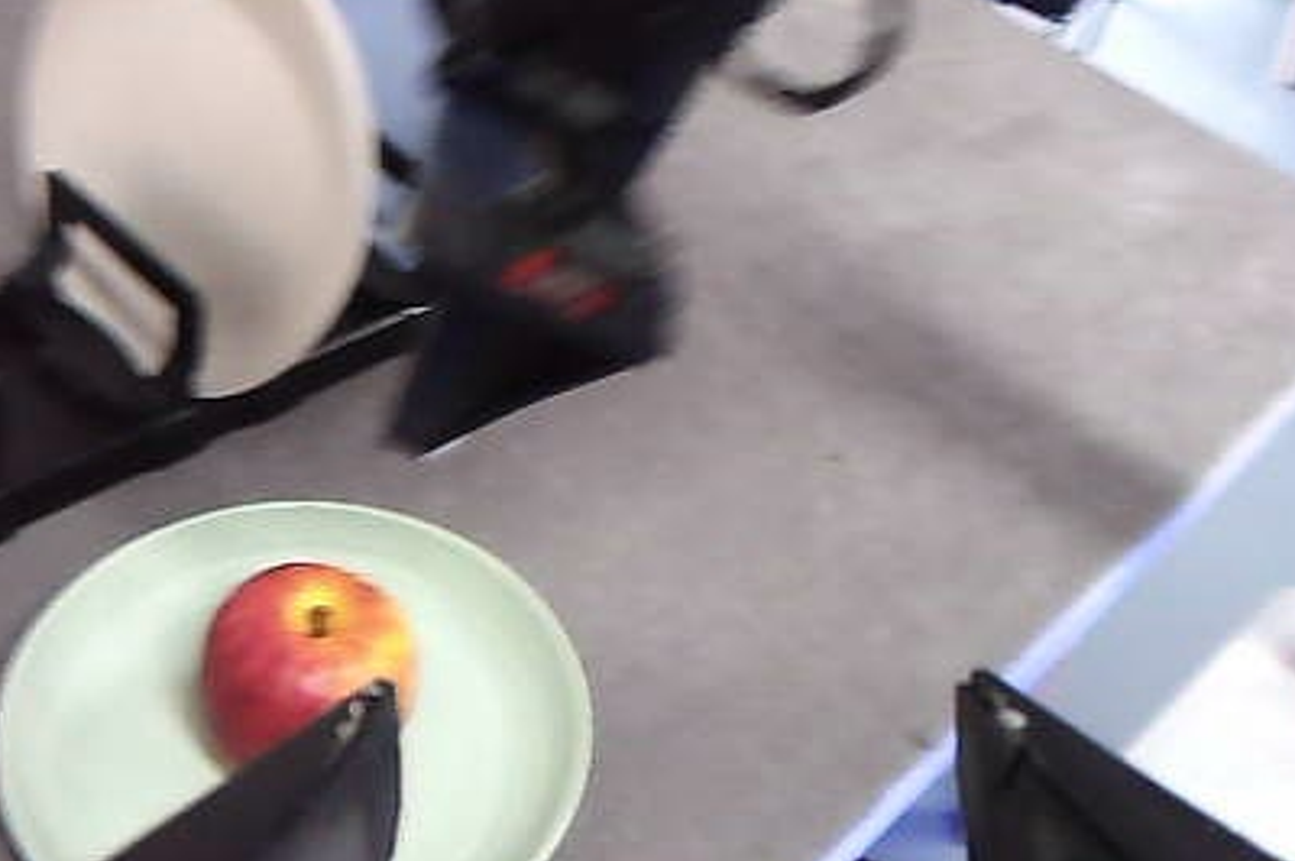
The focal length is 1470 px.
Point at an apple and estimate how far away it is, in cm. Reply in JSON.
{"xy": [305, 658], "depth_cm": 48.7}
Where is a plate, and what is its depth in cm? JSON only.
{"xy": [480, 736], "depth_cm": 54.7}
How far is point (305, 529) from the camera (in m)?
0.588
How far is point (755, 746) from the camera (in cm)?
58.2
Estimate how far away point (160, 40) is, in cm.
63.3
